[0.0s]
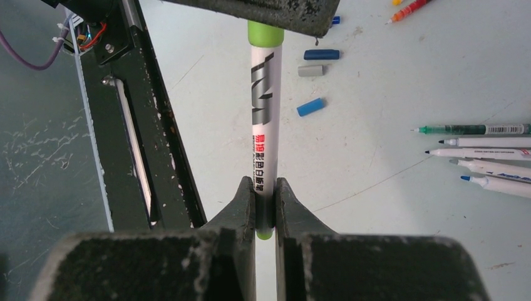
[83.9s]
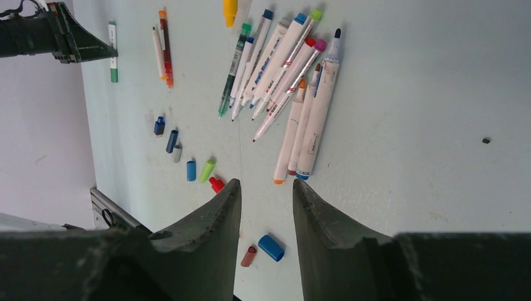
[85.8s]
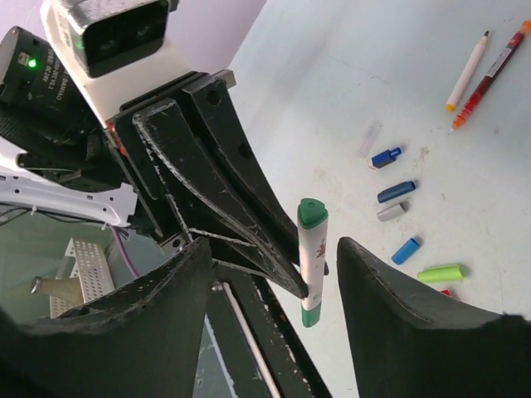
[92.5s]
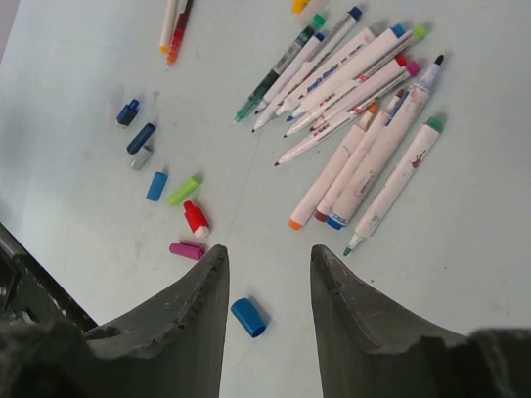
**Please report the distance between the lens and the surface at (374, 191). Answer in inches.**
approx. 12.0 inches

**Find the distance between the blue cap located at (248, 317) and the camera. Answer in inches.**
approx. 13.4 inches

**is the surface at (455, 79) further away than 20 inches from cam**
no

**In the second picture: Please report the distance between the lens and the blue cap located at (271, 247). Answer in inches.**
approx. 12.4 inches

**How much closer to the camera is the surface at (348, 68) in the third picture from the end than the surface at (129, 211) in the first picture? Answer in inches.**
5.7 inches

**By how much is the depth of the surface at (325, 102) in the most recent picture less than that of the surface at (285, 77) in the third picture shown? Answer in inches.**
10.6 inches

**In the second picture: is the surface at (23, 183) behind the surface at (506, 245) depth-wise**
yes

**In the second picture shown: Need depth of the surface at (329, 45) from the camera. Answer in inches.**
approx. 9.3 inches

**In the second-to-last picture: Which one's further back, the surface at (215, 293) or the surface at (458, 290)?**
the surface at (215, 293)

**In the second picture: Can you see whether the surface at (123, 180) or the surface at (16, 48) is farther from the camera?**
the surface at (123, 180)

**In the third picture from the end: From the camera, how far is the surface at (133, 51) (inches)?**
approx. 20.0 inches

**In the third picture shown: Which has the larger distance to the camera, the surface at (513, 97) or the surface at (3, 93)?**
the surface at (513, 97)

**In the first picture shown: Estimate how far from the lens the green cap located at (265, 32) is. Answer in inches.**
approx. 3.0 inches

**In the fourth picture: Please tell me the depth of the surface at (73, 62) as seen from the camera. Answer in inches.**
approx. 24.1 inches

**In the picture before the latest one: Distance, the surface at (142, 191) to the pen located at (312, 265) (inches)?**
approx. 4.2 inches

